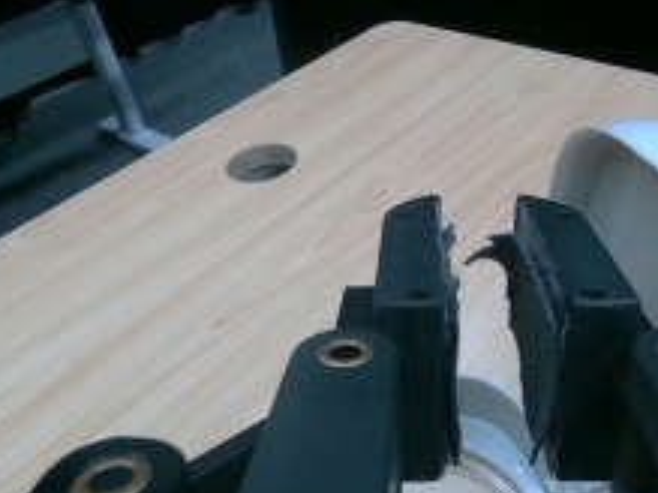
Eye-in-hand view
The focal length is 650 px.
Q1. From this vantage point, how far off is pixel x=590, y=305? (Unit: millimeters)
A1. About 76 millimeters.

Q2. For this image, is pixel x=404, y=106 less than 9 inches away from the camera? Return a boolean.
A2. False

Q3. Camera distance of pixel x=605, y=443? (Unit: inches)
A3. About 3.2 inches.

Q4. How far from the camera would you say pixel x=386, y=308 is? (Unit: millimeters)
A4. About 82 millimeters.

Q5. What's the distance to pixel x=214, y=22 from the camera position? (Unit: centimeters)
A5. About 234.2 centimeters.

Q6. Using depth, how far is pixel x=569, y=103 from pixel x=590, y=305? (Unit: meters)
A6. About 0.438 meters.

